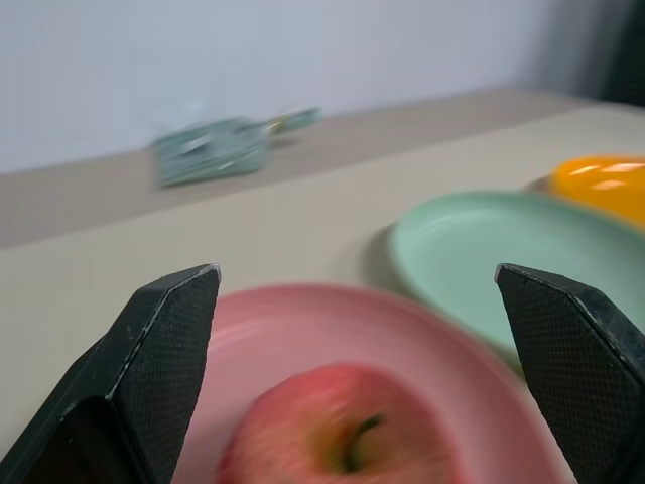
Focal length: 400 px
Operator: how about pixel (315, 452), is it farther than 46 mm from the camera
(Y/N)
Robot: Y.
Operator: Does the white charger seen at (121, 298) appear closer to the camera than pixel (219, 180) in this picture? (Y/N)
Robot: Not in frame.
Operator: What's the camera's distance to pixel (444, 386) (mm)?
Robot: 187
